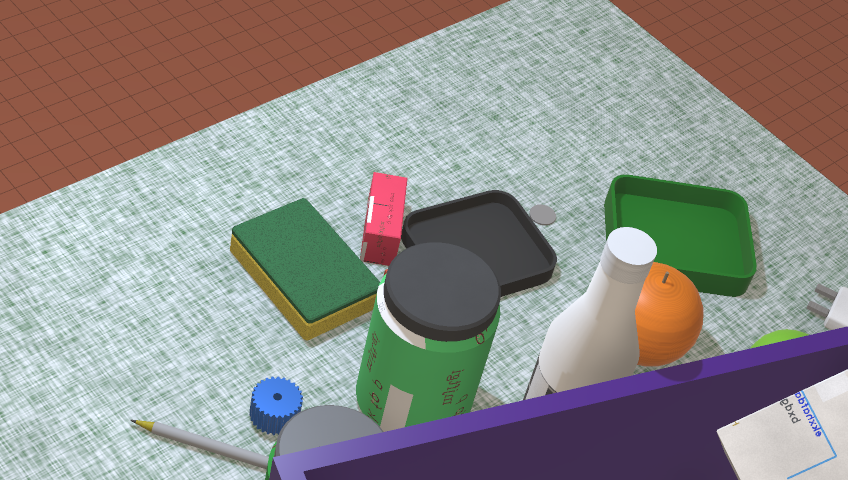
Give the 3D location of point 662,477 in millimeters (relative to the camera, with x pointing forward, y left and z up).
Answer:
(1019, -156, -155)

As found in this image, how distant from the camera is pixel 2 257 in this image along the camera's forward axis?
1.130 m

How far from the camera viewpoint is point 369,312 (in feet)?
3.783

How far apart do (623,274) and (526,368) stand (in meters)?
0.244

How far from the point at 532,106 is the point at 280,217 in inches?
11.18

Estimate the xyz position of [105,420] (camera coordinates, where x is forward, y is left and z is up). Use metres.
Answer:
(1.049, 0.214, -0.121)

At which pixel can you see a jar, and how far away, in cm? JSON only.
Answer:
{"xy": [428, 336], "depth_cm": 99.5}

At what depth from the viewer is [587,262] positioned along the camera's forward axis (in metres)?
1.226

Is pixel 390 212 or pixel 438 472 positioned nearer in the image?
pixel 438 472

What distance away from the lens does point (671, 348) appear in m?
1.122

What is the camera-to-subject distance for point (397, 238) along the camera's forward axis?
45.84 inches

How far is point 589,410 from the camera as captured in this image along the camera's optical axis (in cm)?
91.4

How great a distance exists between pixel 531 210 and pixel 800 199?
0.242 meters

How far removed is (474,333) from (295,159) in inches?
12.16

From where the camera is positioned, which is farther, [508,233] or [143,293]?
[508,233]

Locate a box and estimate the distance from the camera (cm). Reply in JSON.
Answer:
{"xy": [383, 219], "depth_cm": 117.4}

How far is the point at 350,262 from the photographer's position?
3.767 feet

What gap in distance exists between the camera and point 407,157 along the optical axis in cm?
127.3

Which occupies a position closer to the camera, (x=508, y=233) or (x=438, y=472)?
(x=438, y=472)
